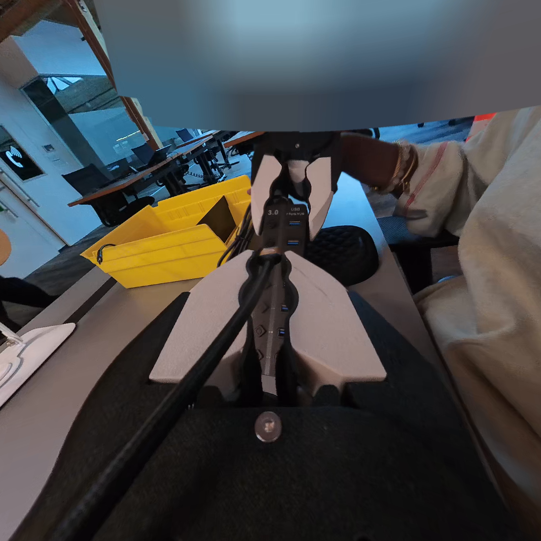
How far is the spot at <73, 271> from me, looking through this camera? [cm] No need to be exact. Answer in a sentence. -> Along the camera's viewing axis, the spot at <73, 271> is 304 centimeters out.
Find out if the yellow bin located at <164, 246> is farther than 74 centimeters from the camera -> no
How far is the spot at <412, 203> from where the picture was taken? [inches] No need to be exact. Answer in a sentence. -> The distance between the lens and the spot at <412, 203> is 12 inches.
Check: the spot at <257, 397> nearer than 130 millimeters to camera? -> no
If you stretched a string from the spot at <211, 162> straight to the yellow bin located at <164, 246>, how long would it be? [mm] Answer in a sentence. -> In the real scene, the spot at <211, 162> and the yellow bin located at <164, 246> are separated by 4713 millimeters, point to point.
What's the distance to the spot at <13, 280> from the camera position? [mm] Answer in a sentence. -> In this image, the depth of the spot at <13, 280> is roughly 1746 millimeters.
